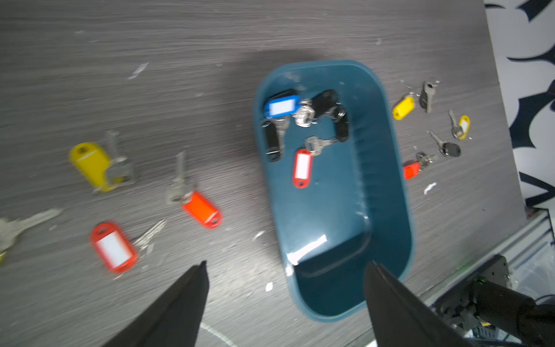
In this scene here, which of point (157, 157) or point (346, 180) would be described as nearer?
point (157, 157)

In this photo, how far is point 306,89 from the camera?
0.253 m

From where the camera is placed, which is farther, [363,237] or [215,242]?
[363,237]

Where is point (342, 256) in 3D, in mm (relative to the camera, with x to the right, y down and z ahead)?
(84, 114, 267)

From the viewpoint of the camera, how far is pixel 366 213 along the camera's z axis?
286mm

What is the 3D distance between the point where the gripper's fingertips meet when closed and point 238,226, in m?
0.145

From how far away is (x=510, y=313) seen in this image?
11.51 inches

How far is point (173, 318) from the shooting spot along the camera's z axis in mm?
68

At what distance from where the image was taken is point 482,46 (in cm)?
42.2

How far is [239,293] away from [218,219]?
8.6cm

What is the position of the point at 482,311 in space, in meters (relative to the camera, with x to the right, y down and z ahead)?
(0.338, 0.227, 0.325)

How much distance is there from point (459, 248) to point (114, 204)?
0.531m

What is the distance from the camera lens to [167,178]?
20.9 cm

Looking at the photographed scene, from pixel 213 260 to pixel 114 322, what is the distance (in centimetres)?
10.0

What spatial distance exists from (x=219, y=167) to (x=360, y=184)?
0.651 feet

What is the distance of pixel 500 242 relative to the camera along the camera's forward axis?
0.398 metres

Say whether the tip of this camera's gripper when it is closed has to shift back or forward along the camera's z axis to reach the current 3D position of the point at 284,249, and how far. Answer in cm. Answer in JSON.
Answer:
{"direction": "forward", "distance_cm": 8.4}

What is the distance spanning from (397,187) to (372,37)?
234 millimetres

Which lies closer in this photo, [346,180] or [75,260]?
[75,260]

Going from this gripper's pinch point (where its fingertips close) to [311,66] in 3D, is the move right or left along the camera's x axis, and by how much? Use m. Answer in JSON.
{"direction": "right", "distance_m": 0.032}

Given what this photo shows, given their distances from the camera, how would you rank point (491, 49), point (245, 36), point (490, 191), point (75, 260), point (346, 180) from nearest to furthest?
point (75, 260) → point (245, 36) → point (346, 180) → point (490, 191) → point (491, 49)

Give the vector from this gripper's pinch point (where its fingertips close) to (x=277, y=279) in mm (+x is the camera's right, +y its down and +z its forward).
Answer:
(-4, 81, 147)

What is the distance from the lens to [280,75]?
19.1 cm

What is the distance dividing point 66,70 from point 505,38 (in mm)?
807

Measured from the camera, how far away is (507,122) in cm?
43.6

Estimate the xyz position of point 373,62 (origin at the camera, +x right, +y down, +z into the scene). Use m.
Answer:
(0.147, -0.160, 0.312)

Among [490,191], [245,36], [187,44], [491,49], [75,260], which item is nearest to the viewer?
[75,260]
